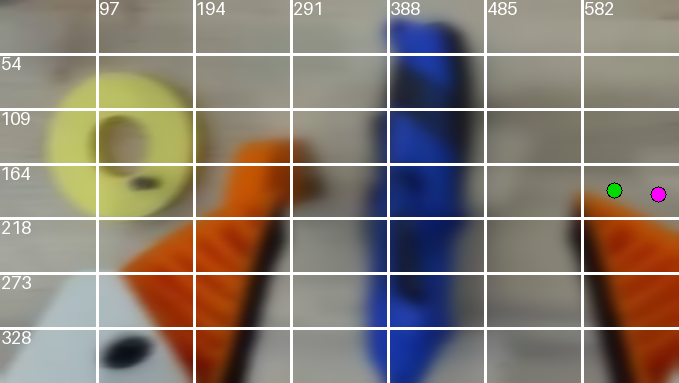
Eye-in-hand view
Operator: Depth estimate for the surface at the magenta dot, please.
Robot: ~361 millimetres
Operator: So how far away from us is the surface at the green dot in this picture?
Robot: ~365 millimetres
